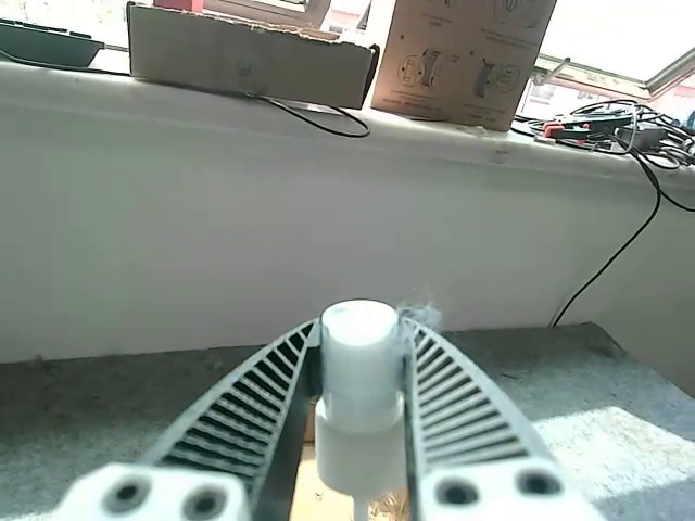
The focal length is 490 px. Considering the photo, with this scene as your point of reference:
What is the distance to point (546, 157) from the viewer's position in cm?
54.9

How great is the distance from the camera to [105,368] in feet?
1.531

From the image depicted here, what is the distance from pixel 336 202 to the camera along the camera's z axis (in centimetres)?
50.0

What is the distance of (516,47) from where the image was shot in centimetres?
53.0

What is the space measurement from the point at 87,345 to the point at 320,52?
1.128 ft

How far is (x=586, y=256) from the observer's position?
69.8 centimetres

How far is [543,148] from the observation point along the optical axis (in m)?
0.542

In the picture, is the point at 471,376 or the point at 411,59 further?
the point at 411,59

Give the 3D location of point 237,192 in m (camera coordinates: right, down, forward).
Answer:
(-0.101, -0.063, 0.454)

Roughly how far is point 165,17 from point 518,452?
367 mm

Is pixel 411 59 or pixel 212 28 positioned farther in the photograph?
pixel 411 59

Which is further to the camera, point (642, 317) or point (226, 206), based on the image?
point (642, 317)

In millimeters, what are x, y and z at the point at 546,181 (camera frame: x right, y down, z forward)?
(244, -96, 597)

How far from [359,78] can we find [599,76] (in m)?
0.996

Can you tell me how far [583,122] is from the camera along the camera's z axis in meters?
0.621

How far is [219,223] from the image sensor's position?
1.518 ft

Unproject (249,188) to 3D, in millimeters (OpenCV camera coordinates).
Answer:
(-91, -68, 457)

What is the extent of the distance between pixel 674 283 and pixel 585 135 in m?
0.366

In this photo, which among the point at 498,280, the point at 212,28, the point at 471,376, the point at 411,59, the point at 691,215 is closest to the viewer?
the point at 471,376

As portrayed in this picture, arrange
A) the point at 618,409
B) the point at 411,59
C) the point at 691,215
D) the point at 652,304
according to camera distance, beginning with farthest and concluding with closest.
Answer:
the point at 652,304, the point at 691,215, the point at 618,409, the point at 411,59

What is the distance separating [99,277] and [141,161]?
0.381 ft

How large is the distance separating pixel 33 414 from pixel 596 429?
0.544 metres

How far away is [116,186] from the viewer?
1.348 feet
